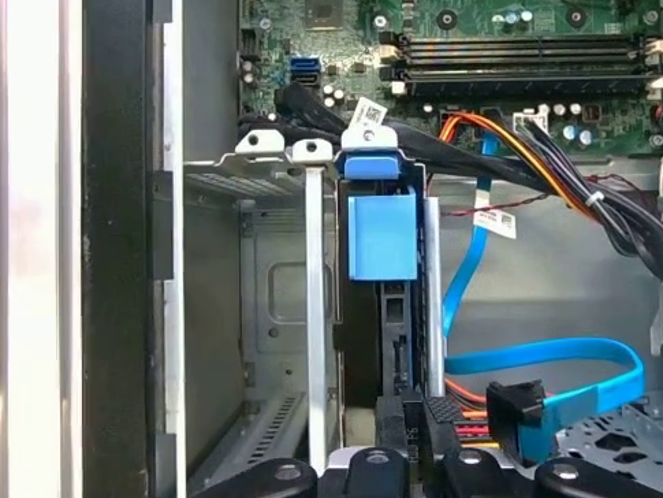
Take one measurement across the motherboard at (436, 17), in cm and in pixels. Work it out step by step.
Physical size ≈ 24.3 cm
Edge pixels: (241, 17), (660, 17)
Size in pixels = 660 - 241 = 419 px
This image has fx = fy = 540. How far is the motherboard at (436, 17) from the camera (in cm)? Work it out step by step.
Depth = focal length * physical size / size in pixels = 540 * 24.3 / 419 = 31.3 cm
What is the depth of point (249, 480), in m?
0.102
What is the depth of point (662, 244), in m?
0.231
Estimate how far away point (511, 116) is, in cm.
30.4
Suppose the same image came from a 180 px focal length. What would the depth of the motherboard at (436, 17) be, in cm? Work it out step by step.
Depth = focal length * physical size / size in pixels = 180 * 24.3 / 419 = 10.4 cm
